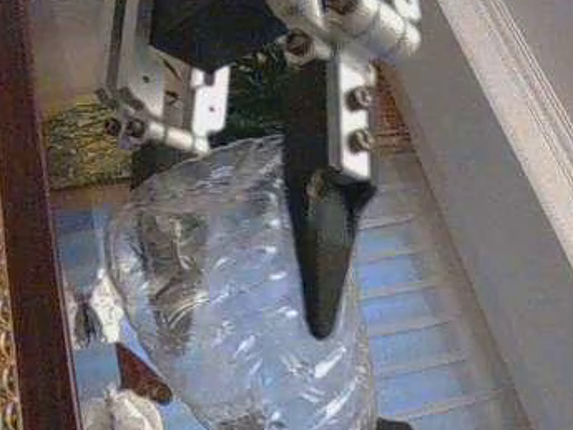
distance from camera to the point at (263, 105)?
2433 mm.
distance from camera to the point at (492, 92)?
2597 mm.
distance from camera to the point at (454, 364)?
2906 mm.
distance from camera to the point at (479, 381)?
2876 mm.
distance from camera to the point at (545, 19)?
2590 mm.
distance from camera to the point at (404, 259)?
3177 mm.
